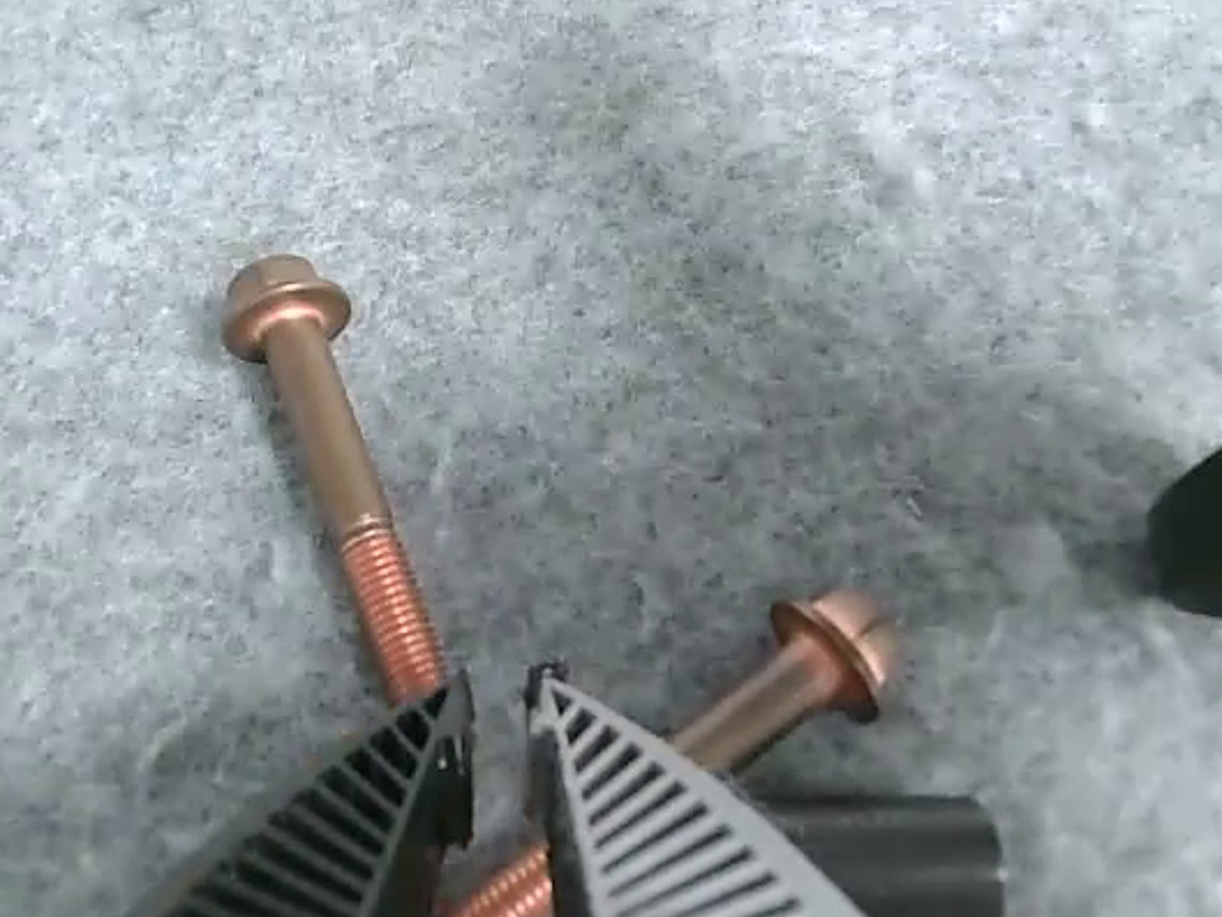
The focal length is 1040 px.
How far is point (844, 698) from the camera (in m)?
0.143
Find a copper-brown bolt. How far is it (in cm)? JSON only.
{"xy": [285, 312], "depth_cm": 16.2}
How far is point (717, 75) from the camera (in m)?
0.200
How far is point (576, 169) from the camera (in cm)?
19.0
